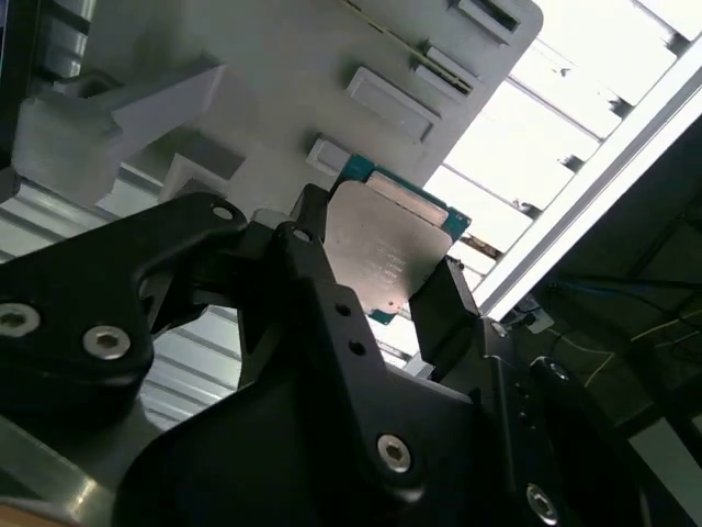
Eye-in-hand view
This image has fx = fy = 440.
Of pixel (650,278) and pixel (461,318), the more remote from the camera is pixel (650,278).
Of pixel (410,259) and pixel (309,142), the more remote from the camera is pixel (309,142).
Of pixel (280,161) and pixel (377,182), the more remote from the camera is pixel (280,161).
